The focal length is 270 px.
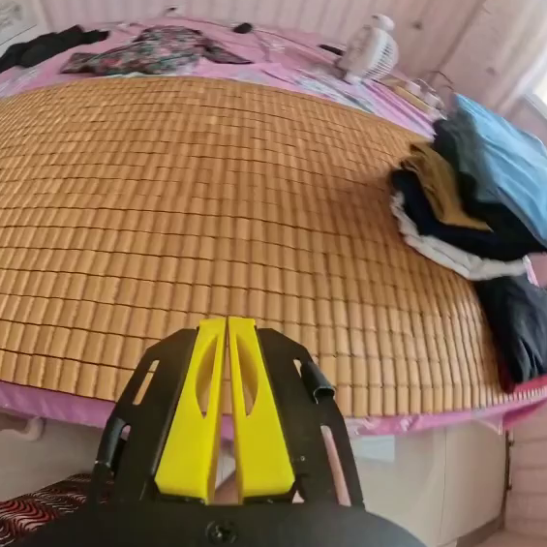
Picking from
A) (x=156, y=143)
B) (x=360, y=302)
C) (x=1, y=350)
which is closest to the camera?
(x=1, y=350)

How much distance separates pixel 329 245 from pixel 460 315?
0.249 metres

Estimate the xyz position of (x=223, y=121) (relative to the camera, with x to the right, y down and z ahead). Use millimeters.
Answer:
(-88, -303, 497)

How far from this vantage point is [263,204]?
39.3 centimetres

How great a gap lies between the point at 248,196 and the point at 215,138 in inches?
6.25

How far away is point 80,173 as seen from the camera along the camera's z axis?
1.164 feet

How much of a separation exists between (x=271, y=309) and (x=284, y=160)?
0.945 feet

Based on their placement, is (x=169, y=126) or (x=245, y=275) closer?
(x=245, y=275)

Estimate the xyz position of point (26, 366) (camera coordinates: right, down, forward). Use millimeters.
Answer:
(-257, 88, 195)

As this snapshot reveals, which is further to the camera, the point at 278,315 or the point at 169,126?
the point at 169,126

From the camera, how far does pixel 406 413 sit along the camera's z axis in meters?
0.283

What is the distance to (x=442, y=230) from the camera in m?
0.394

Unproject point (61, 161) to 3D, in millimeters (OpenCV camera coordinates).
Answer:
(-350, -213, 361)

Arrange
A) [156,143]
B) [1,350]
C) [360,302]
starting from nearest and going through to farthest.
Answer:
[1,350], [360,302], [156,143]

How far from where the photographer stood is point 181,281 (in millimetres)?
300

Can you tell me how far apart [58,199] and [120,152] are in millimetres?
138

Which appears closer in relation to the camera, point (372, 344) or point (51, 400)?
point (51, 400)

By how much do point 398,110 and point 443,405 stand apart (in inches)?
36.28

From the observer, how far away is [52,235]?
0.931 ft

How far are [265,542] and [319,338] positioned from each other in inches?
11.02

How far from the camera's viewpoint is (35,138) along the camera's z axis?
380 mm

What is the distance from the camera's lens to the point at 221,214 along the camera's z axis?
0.366 metres

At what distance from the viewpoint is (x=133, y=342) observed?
0.247 m
